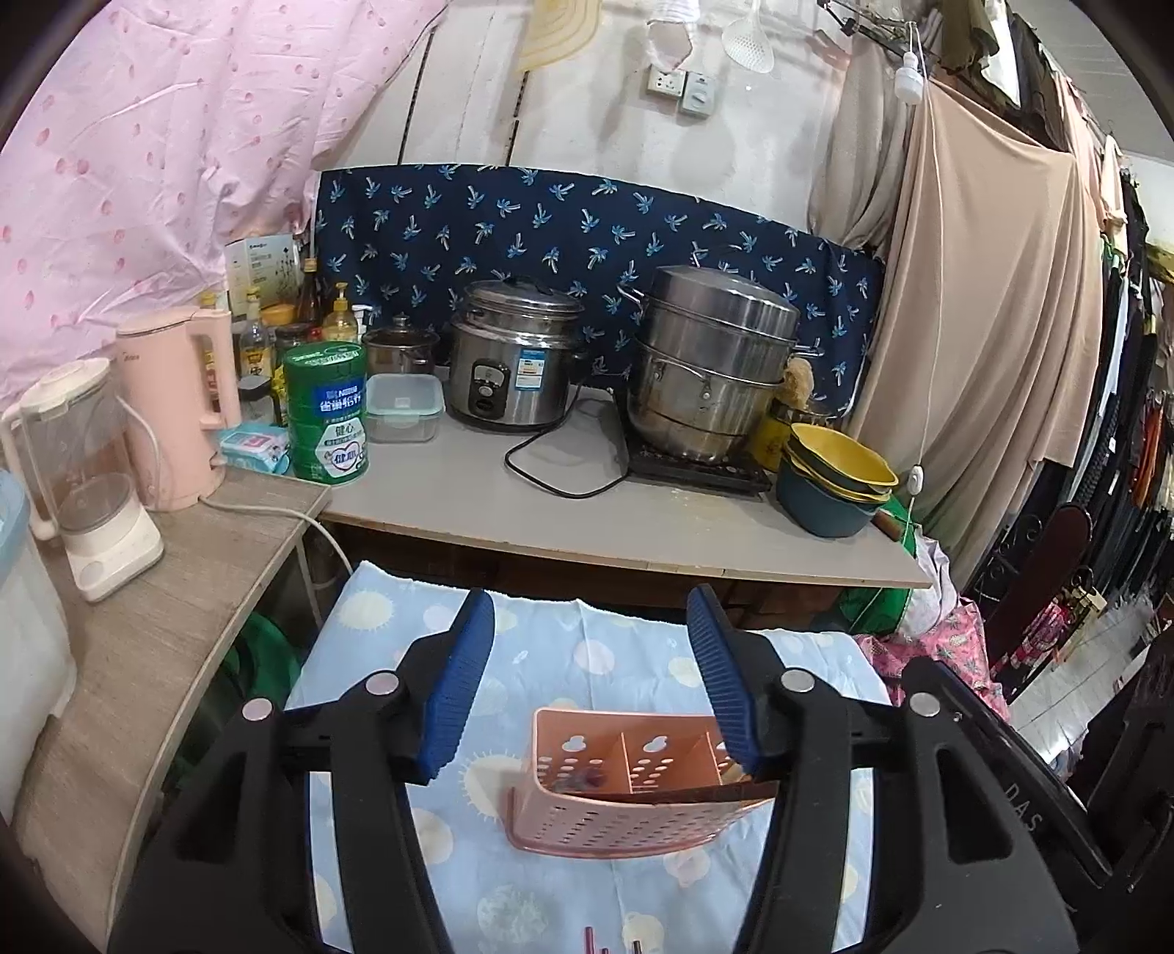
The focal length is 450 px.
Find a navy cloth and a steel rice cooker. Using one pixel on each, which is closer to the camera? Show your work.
Navy cloth: pixel (409, 236), depth ≈ 88.7 cm
Steel rice cooker: pixel (515, 329), depth ≈ 74.1 cm
Depths: 74.1 < 88.7
Closer to the camera: steel rice cooker
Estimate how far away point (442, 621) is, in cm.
44.7
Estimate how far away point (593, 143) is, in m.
0.879
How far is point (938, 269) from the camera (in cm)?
75.8
